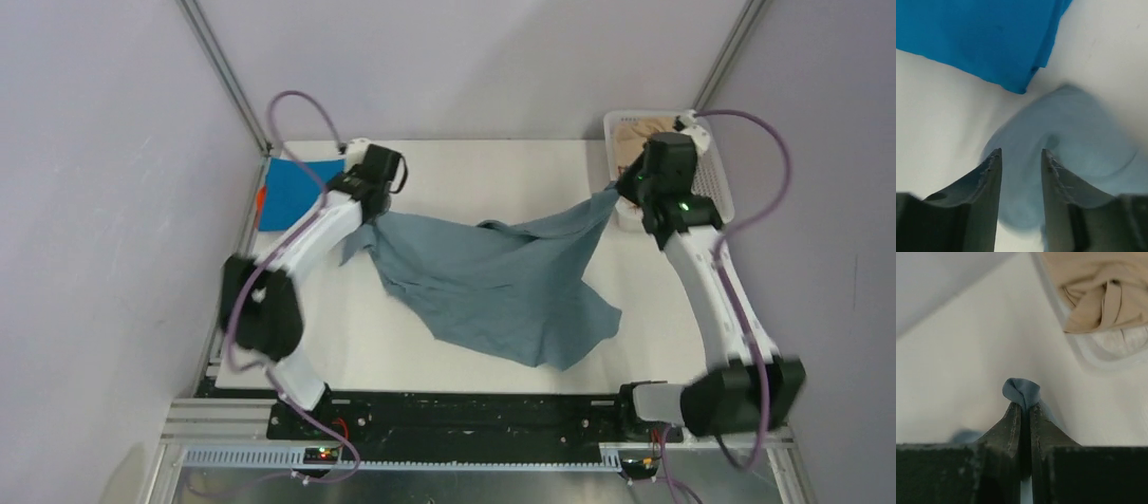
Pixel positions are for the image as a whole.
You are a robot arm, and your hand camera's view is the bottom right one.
how far do I still have to push forward to be even with the crumpled beige tee at (1128, 288) 20.2cm.
Is the crumpled beige tee at (1128, 288) to the gripper's left or to its right? Right.
